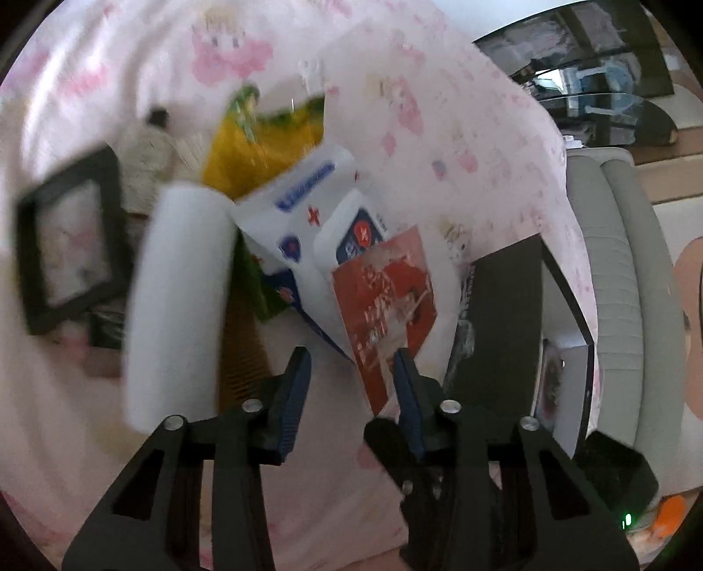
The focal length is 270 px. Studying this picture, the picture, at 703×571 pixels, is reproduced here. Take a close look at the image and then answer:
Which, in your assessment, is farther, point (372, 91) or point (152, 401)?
point (372, 91)

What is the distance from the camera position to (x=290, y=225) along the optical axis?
11.4 cm

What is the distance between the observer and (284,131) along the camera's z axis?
136 millimetres

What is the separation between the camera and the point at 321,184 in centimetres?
12.9

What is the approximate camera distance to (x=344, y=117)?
0.639 feet

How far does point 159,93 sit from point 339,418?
235 mm

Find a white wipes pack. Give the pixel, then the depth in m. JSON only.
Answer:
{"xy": [307, 211], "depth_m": 0.122}

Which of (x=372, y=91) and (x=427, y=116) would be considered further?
(x=427, y=116)

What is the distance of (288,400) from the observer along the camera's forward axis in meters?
0.081

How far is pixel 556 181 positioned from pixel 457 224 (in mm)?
769

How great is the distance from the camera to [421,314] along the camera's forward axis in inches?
8.24

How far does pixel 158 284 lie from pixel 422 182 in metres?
0.253

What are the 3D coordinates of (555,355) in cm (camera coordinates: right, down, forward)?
(34.8, 11.7, 34.9)

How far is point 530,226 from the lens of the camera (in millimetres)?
468

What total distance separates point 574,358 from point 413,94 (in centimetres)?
51.1

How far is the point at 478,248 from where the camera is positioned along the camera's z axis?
1.102 feet

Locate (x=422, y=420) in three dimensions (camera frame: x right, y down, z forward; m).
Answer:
(0.023, 0.042, 0.075)

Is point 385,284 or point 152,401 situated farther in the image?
point 385,284
